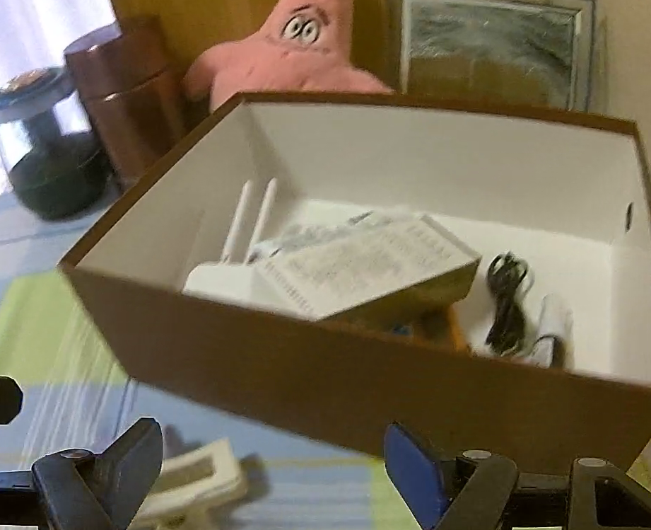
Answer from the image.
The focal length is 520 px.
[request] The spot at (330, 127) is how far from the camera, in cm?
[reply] 44.8cm
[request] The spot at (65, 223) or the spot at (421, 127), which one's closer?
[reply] the spot at (421, 127)
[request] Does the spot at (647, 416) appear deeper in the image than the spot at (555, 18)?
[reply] no
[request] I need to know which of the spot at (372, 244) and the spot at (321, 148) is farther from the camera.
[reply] the spot at (321, 148)
